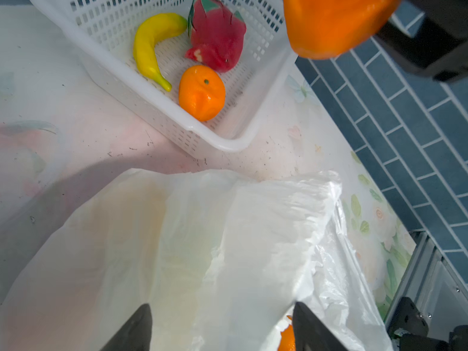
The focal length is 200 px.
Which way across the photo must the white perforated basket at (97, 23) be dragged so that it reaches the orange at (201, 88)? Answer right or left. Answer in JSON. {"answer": "right"}
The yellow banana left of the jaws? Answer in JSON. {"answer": true}
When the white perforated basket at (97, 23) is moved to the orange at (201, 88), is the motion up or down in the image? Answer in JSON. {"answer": "down"}
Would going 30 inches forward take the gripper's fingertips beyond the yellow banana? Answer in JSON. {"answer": true}
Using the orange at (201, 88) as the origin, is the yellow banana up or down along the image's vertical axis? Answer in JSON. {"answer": "up"}
